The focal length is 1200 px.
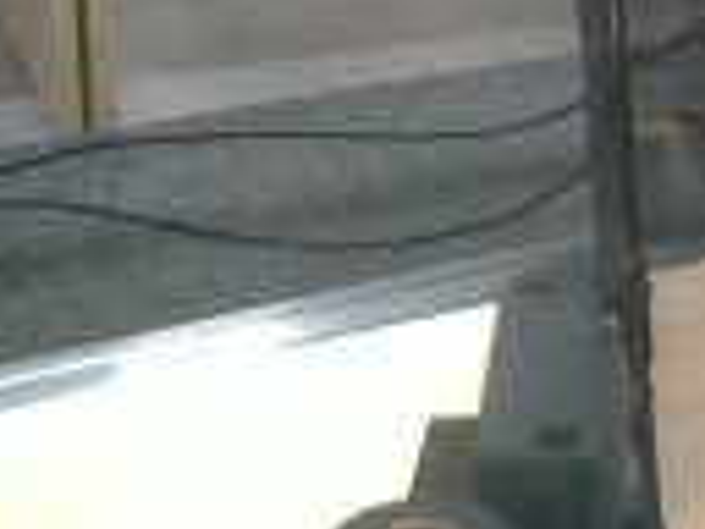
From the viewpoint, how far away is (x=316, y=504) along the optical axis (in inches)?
10.41

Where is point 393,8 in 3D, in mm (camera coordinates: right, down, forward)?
(66, -369, 1757)

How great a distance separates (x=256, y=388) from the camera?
0.290 meters

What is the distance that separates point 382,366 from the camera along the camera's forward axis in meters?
0.300

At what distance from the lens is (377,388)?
0.960ft

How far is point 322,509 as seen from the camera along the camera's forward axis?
0.862ft

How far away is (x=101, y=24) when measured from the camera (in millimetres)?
1386

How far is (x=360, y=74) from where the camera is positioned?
1.613 m

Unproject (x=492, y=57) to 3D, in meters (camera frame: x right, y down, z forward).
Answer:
(0.202, -0.291, 1.691)

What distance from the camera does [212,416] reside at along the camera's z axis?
28.3cm

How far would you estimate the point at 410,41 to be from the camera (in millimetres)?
1695

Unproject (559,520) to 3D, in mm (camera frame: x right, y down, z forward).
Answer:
(13, 17, 76)

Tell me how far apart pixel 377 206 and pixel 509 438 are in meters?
1.335
